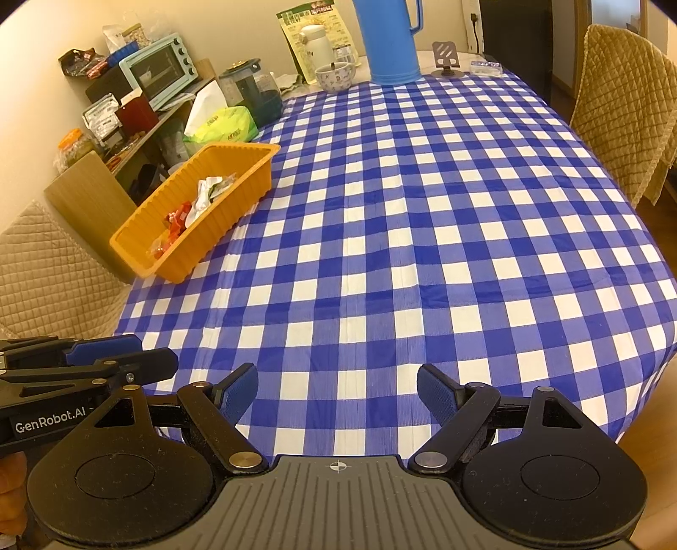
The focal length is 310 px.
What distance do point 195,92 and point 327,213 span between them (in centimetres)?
120.5

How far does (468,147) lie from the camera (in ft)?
1.411

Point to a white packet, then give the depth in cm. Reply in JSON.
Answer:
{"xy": [205, 195], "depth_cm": 46.7}

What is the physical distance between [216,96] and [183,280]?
430 mm

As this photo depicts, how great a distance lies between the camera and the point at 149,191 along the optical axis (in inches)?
43.41

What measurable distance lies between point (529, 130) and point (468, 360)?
44.4cm

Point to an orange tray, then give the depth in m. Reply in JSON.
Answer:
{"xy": [237, 207], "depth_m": 0.436}

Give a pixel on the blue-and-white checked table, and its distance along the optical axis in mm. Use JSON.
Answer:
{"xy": [423, 220], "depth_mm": 362}

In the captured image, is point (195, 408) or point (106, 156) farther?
point (106, 156)

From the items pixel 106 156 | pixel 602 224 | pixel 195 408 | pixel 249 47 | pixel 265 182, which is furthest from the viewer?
pixel 249 47

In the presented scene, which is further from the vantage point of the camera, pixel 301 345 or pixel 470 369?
pixel 301 345

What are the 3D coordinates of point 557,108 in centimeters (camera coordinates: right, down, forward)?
(167.3, -140.3, 166.3)

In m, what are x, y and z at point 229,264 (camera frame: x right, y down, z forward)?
(-0.143, -0.038, 0.403)

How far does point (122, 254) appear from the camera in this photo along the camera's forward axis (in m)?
0.395

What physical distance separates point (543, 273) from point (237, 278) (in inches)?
14.17

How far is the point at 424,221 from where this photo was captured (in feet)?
1.187

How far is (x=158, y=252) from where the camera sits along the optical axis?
42.6cm

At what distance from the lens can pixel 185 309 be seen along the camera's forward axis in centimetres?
38.3

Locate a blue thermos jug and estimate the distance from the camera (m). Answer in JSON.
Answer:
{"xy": [391, 40], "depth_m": 0.551}

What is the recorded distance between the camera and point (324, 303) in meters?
0.331

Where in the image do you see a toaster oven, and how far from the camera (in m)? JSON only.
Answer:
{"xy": [163, 70], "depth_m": 0.998}

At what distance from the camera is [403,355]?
0.277m
